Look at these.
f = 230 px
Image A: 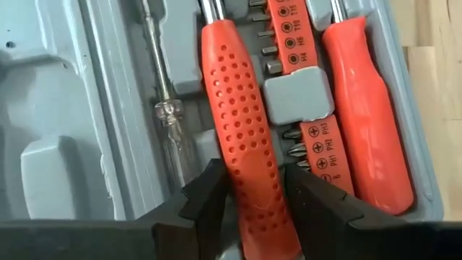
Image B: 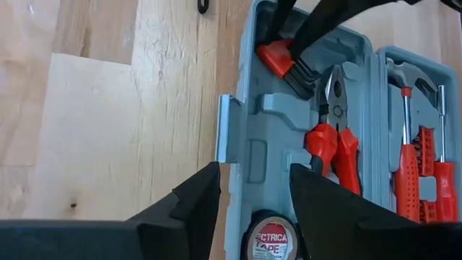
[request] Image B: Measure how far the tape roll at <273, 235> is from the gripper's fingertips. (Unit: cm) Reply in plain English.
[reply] The fingertips are 7.6 cm from the tape roll at <273, 235>.
